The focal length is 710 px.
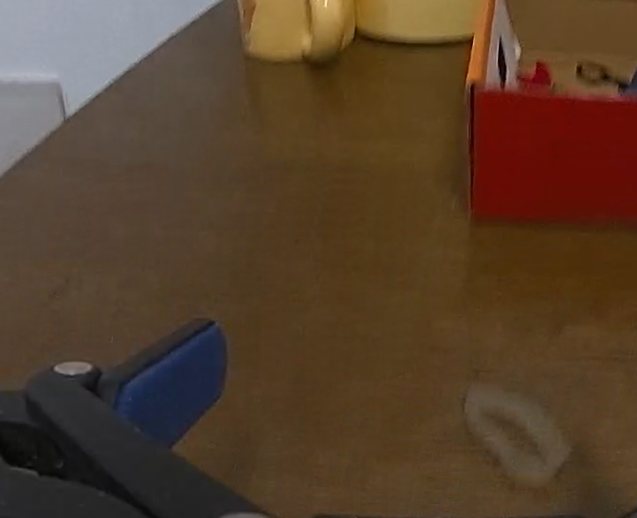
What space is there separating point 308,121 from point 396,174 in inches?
3.48

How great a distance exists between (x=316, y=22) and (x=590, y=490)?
14.85 inches

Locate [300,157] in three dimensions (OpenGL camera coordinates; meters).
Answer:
(-0.010, 0.057, -0.402)

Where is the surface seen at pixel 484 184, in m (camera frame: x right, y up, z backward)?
(0.076, 0.034, -0.318)

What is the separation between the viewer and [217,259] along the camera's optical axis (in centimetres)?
33.0

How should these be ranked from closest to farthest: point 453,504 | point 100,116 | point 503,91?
point 453,504, point 503,91, point 100,116

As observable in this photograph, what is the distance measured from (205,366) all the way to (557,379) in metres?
0.154

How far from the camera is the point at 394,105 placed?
0.449 m

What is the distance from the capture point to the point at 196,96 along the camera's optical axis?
0.490m

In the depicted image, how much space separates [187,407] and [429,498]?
11.0cm

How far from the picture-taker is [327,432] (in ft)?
0.789

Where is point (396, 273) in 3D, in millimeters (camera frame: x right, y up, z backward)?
(34, -6, -307)

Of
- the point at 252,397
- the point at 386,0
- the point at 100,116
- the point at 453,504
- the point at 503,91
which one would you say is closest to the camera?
the point at 453,504

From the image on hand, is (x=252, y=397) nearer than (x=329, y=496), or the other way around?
(x=329, y=496)

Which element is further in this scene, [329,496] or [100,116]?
[100,116]

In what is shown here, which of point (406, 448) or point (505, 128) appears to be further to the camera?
point (505, 128)

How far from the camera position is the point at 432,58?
1.693ft

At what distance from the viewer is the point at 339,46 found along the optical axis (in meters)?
0.497

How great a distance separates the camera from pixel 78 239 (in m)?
0.353

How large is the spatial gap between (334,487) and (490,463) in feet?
0.167

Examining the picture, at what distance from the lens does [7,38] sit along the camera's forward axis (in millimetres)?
978

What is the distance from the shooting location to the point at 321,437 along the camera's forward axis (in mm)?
238

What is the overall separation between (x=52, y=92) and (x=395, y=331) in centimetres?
89.2
